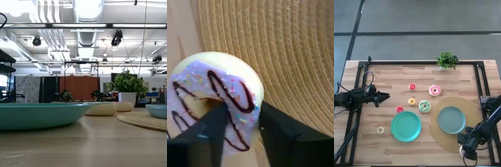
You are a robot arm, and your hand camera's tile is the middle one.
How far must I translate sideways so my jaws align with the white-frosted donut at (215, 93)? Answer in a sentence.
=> The lateral move that lines the hand up with the white-frosted donut at (215, 93) is 2.0 centimeters left.
